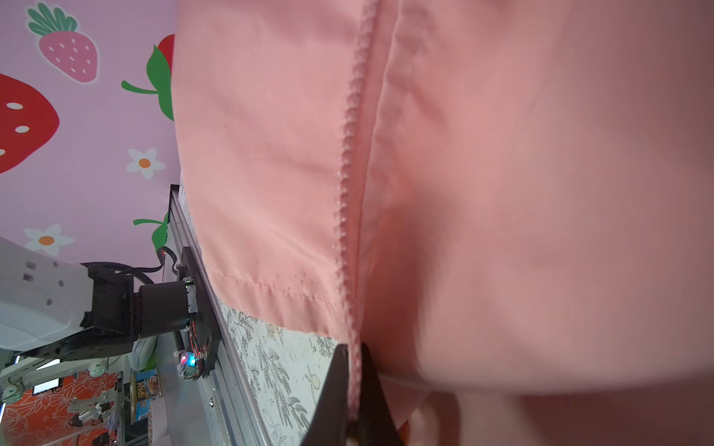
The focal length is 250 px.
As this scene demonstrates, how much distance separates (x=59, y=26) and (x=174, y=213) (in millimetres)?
316

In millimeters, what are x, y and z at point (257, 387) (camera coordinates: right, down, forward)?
(-85, 141, 223)

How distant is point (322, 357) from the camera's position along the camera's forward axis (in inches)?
6.02

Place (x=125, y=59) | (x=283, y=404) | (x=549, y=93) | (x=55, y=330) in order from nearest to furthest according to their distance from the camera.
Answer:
(x=549, y=93)
(x=283, y=404)
(x=55, y=330)
(x=125, y=59)

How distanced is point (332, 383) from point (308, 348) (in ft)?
0.33

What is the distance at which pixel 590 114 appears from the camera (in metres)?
0.05

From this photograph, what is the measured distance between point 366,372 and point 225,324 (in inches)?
10.64

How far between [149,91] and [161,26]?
0.11 meters

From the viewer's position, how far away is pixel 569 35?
0.05m

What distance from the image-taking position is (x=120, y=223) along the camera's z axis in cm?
53.4

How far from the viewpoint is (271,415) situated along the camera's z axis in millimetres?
202

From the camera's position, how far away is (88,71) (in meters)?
0.42

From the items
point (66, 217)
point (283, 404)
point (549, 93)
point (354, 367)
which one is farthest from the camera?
point (66, 217)

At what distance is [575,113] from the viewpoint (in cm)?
5.1

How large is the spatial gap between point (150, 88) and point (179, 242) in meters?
0.28

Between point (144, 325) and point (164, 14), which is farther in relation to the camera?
point (164, 14)

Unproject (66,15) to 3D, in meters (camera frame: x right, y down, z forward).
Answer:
(-0.443, -0.293, 0.387)

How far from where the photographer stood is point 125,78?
0.45m

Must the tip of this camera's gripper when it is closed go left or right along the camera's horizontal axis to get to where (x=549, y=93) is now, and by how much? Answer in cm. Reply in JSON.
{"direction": "right", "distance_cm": 4.3}

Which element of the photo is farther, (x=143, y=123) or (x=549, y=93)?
(x=143, y=123)

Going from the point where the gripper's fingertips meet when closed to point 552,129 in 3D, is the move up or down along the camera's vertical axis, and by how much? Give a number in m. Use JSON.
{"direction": "up", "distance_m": 0.068}

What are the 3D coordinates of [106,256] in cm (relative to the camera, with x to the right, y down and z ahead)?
(-53.3, 7.8, 54.2)

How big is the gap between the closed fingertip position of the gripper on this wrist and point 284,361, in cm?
11.8

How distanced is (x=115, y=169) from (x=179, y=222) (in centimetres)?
16.0

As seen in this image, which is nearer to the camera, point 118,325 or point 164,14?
point 118,325

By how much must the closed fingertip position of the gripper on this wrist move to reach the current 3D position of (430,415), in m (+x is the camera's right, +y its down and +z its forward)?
(0.033, 0.025, 0.007)

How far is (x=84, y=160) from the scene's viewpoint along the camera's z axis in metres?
0.46
